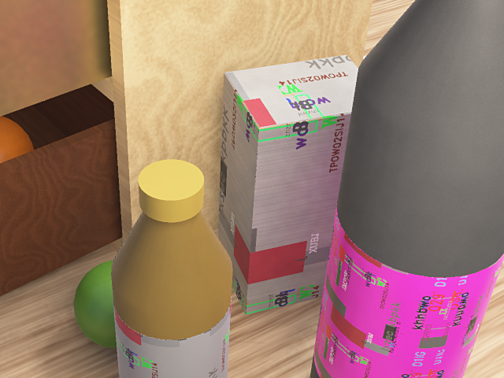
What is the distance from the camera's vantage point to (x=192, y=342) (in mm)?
405

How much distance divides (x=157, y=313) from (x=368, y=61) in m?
0.152

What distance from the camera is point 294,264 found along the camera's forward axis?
1.796 feet

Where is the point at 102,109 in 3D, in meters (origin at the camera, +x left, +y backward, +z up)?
(0.111, -0.608, 0.059)

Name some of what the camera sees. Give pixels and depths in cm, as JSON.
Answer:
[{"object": "box", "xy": [283, 176], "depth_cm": 49.3}]

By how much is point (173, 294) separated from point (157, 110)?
0.169 meters

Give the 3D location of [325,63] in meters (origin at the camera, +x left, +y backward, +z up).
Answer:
(-0.047, -0.522, 0.080)

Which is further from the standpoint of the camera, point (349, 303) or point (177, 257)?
point (349, 303)

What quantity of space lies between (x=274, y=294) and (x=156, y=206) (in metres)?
0.211

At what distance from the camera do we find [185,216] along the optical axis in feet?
1.219

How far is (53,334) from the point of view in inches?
21.35

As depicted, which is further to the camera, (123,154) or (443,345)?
(123,154)

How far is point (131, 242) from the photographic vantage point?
392mm

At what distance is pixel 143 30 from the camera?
1.570ft

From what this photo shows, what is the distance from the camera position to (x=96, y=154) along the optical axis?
537mm

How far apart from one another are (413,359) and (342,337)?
0.130 ft

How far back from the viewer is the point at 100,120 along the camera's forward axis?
2.029ft

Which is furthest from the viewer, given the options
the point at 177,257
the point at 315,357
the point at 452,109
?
the point at 315,357
